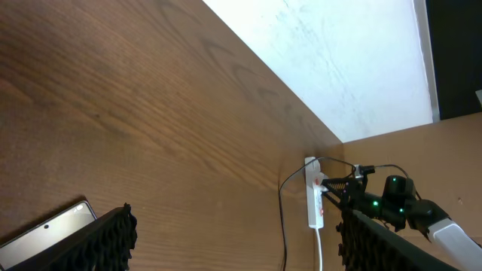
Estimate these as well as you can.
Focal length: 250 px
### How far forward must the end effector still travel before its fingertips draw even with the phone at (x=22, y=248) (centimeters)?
7.8 cm from the fingertips.

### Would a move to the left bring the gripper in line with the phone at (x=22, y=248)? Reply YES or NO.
YES.

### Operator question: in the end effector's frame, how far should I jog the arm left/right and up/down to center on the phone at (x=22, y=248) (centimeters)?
Go 19.5 cm left and 11.2 cm down.

